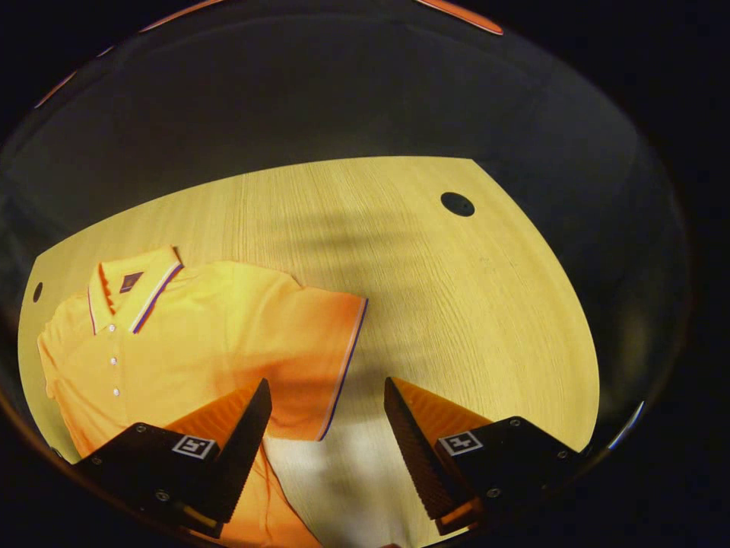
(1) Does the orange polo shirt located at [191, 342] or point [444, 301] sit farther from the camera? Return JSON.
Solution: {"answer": "point [444, 301]"}
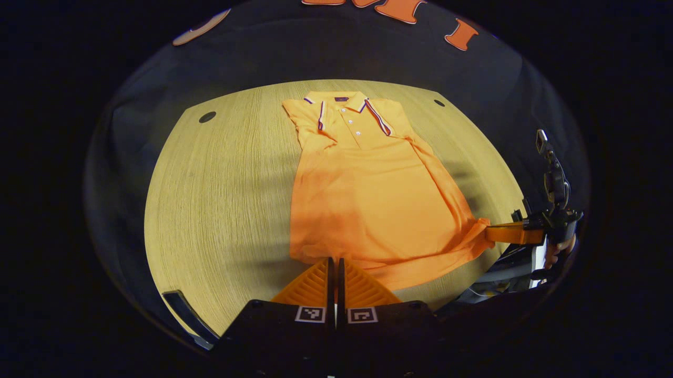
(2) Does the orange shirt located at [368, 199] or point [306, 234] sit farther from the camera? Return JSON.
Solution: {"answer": "orange shirt located at [368, 199]"}
